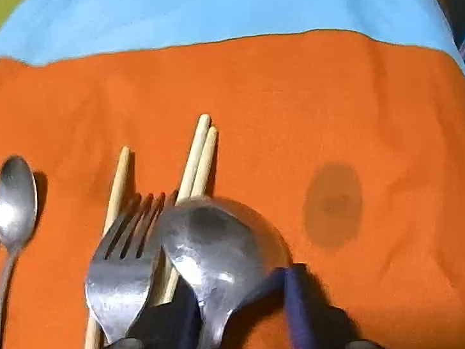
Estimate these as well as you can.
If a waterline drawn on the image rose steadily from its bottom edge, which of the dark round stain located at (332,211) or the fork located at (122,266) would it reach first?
The fork
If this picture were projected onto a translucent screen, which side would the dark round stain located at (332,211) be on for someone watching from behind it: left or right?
Left
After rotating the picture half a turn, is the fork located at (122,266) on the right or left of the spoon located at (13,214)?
Left
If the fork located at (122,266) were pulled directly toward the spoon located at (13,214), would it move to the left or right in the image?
Left
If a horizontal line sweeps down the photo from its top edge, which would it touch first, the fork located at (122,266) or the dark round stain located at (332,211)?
The dark round stain
